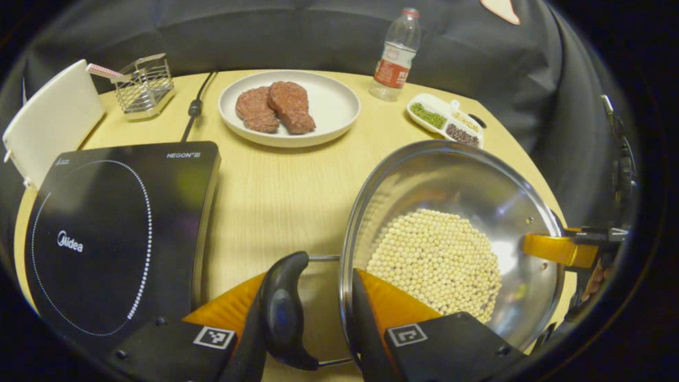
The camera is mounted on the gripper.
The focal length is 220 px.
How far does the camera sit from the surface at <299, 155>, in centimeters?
About 25.1 centimeters.
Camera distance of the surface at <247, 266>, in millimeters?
About 163 millimeters.
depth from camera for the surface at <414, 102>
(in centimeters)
About 36.4 centimeters.
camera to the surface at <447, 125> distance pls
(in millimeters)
About 333 millimeters.
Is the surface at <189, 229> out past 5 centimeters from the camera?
Yes.
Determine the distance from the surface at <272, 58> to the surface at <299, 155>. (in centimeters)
About 30.8 centimeters.
